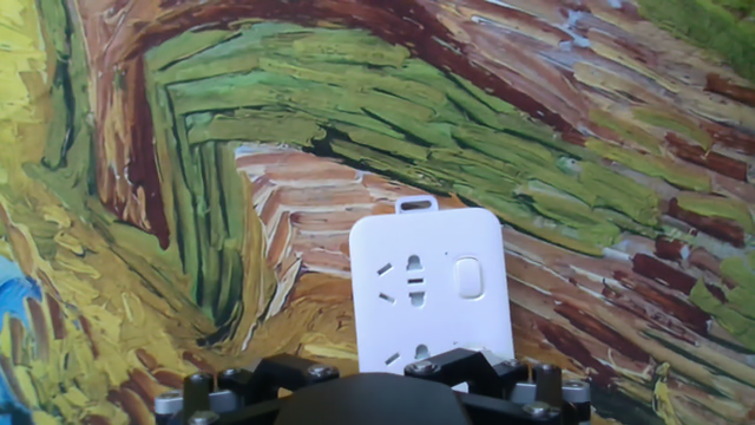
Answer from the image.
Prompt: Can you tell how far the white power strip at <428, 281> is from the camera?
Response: 24.4 centimeters

